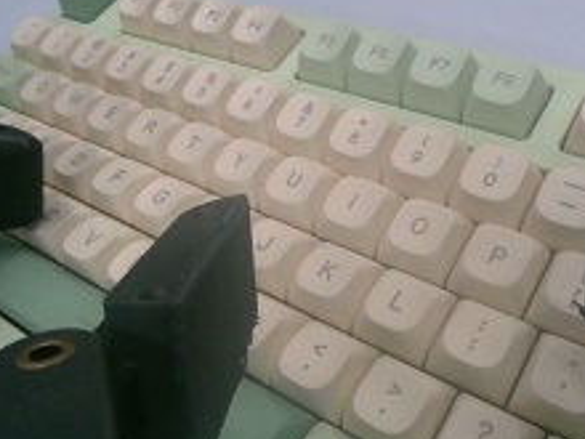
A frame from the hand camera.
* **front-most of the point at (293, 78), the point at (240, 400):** The point at (240, 400)
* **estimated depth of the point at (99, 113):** 20 centimetres
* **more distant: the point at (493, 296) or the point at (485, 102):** The point at (485, 102)
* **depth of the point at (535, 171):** 13 centimetres
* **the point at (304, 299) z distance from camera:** 13 centimetres
